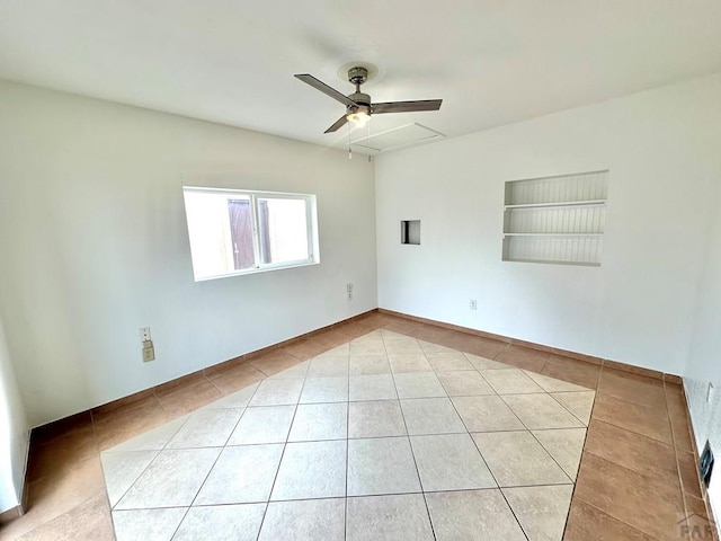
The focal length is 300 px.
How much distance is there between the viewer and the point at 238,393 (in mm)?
2529

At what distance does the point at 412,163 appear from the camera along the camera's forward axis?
12.9 ft

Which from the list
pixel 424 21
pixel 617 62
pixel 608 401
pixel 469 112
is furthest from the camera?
pixel 469 112

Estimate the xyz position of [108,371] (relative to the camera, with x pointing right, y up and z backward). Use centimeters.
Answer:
(-197, -79, -231)

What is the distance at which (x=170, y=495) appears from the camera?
157 centimetres

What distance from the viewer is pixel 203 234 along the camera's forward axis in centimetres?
282

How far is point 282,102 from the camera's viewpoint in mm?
2322

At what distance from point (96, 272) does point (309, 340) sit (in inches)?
84.9

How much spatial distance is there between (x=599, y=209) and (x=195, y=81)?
11.7 ft

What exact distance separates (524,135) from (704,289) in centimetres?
191

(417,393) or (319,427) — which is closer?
(319,427)

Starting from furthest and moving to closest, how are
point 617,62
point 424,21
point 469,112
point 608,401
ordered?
point 469,112
point 608,401
point 617,62
point 424,21

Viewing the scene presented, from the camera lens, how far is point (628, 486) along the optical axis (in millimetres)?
1540

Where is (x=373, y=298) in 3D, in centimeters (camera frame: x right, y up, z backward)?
(20, -43, -461)

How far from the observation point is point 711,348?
1806mm

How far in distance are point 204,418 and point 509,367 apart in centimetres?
266

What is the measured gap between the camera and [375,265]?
180 inches

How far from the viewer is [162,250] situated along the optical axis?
2506mm

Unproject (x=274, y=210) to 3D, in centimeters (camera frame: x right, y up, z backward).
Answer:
(-98, 69, -336)

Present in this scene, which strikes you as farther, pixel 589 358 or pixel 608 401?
pixel 589 358

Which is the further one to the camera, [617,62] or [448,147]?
[448,147]

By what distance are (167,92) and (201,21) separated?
0.92m

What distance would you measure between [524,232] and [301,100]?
2655 mm
